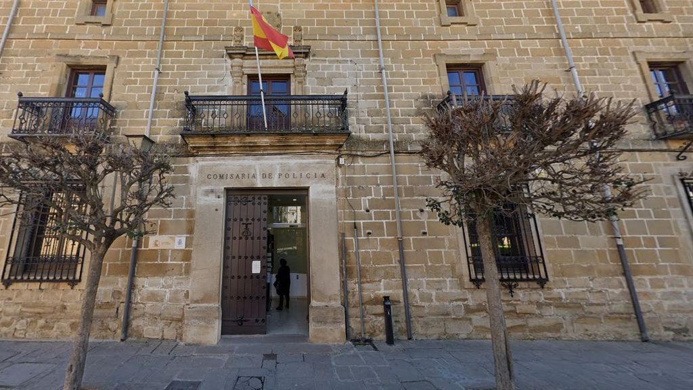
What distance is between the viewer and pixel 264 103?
20.3 ft

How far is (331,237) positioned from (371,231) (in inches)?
33.5

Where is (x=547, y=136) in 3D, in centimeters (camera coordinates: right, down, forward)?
(239, -69, 329)

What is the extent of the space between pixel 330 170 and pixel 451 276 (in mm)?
3349

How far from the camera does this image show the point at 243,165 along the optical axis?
6.04 metres

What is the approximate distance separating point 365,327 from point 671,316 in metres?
6.17

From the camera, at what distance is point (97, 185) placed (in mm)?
3527

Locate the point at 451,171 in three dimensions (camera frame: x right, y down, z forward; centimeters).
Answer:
(138, -31, 363)

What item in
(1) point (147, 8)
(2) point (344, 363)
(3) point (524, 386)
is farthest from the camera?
(1) point (147, 8)

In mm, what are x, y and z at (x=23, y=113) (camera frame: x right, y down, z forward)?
(-6750, -1703, 5785)

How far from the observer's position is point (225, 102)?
6.37m

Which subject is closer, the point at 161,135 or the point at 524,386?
the point at 524,386

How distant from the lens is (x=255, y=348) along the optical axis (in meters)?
4.92

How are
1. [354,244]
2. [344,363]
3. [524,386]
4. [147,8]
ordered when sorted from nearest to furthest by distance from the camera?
[524,386], [344,363], [354,244], [147,8]

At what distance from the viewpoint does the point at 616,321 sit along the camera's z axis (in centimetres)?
554

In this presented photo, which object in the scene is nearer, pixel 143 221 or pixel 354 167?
pixel 143 221

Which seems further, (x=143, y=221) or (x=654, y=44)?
(x=654, y=44)

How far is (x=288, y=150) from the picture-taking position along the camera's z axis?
6070 mm

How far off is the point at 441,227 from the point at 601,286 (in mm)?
3442

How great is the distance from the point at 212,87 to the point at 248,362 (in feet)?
19.3

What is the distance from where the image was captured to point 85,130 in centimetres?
419

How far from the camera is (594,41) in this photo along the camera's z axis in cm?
704

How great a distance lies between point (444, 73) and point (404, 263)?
467cm
